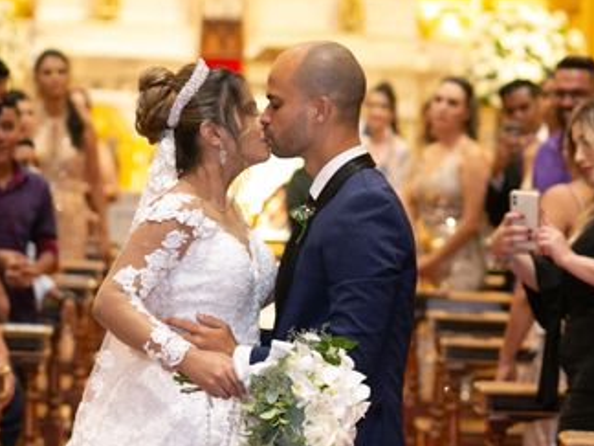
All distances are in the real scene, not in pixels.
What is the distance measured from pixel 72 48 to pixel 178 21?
3.29 ft

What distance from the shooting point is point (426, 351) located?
1026 cm

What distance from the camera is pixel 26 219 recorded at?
8.42 meters

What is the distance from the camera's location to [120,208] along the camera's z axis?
14.7 meters

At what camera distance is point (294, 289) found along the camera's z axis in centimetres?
439

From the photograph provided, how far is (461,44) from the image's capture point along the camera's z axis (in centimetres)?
1712

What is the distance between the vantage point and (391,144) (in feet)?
36.2

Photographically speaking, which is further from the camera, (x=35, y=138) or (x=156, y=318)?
(x=35, y=138)

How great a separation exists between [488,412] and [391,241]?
89.3 inches

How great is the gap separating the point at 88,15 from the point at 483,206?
7919 mm

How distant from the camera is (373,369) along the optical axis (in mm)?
4289

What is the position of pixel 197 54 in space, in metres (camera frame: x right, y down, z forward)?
(-0.83, -1.41, 16.95)

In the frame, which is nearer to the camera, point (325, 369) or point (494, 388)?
point (325, 369)

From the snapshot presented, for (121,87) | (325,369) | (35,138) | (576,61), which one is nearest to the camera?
(325,369)

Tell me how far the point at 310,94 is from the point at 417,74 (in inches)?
491

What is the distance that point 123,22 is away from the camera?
16.9m

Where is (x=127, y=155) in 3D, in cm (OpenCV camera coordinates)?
(-137, -55, 1642)

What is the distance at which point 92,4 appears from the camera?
55.9 ft

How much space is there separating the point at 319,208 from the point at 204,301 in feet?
1.62

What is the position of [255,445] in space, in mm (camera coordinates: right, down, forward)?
(-85, 453, 4170)

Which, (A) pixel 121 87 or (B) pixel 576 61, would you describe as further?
(A) pixel 121 87

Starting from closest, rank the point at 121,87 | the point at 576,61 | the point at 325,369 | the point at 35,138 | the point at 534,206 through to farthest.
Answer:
the point at 325,369, the point at 534,206, the point at 576,61, the point at 35,138, the point at 121,87

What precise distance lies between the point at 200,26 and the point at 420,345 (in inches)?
279
